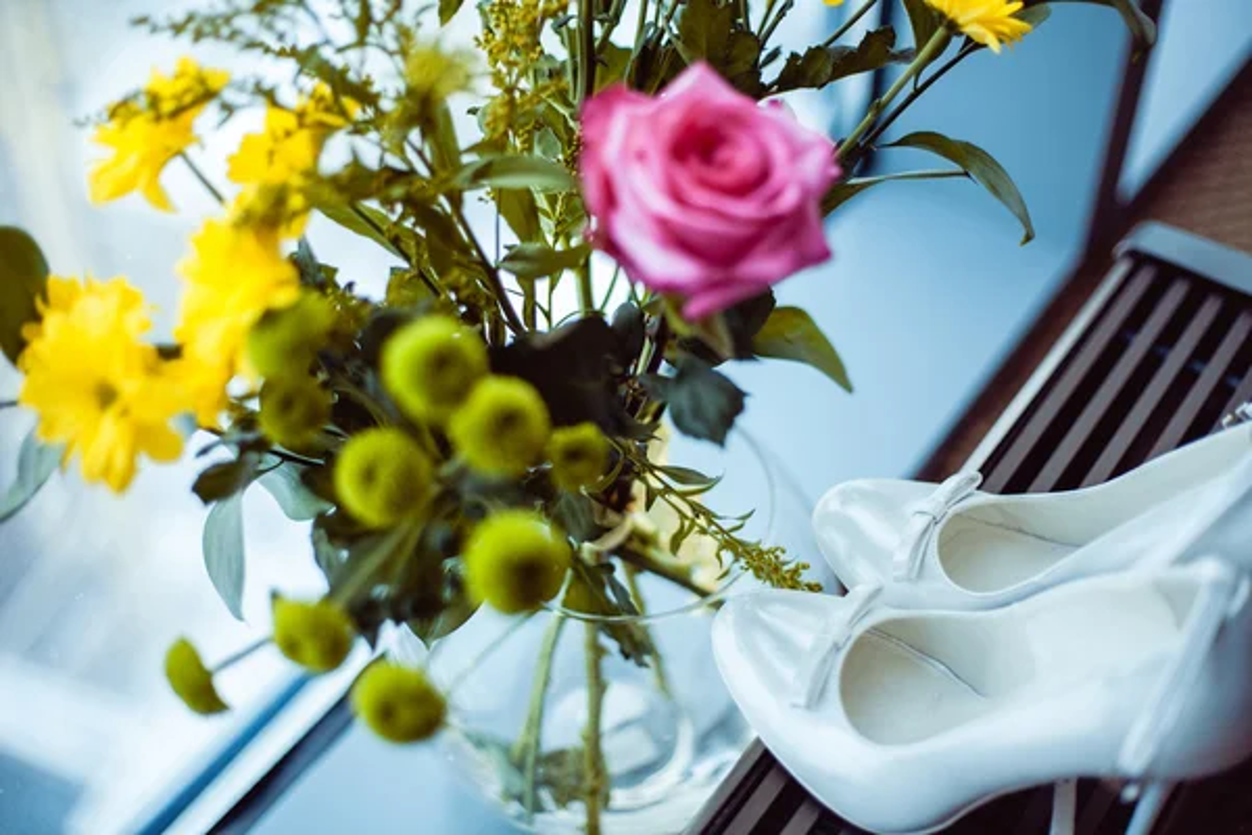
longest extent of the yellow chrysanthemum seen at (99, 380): 2.4in
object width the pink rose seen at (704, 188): 3.0in
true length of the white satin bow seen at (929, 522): 2.1in
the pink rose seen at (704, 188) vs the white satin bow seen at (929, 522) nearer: the pink rose
